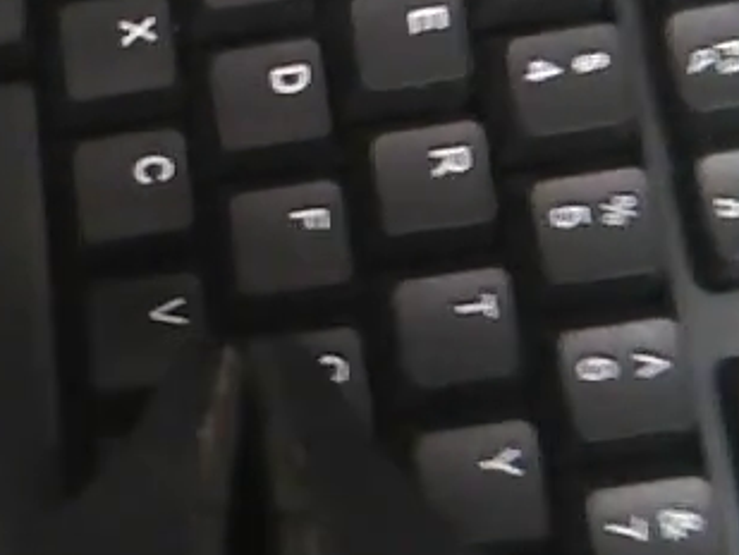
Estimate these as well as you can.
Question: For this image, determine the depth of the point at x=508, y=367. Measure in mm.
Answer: approx. 149 millimeters

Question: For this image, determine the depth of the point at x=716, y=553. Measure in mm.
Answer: approx. 148 millimeters

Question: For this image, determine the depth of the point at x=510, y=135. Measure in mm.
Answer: approx. 153 millimeters

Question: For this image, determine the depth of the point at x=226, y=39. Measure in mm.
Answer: approx. 153 millimeters

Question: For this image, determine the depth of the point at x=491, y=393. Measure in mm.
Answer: approx. 150 millimeters

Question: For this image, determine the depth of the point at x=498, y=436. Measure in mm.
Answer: approx. 148 millimeters

